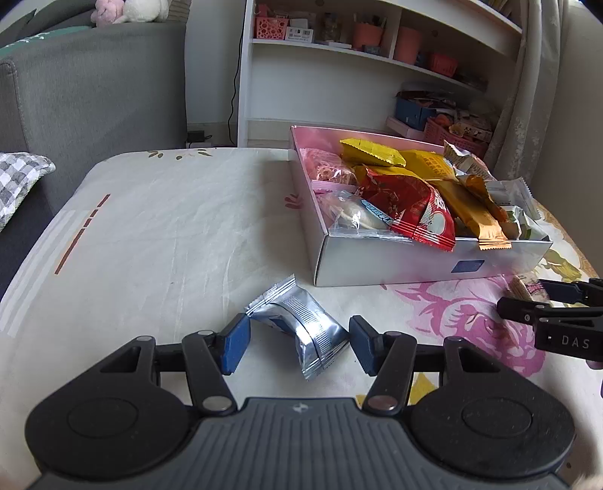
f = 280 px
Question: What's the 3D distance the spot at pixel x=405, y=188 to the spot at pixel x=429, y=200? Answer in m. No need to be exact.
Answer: I get 0.02 m.

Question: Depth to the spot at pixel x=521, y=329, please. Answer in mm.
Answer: The depth is 175 mm.

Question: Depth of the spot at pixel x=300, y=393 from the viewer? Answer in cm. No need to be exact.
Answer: Estimated at 14 cm.

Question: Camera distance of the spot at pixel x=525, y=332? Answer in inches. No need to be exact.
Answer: I'd estimate 7 in.

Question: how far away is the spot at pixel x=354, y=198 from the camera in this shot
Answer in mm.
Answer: Roughly 191 mm from the viewpoint.

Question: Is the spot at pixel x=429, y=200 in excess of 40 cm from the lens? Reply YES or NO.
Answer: NO.

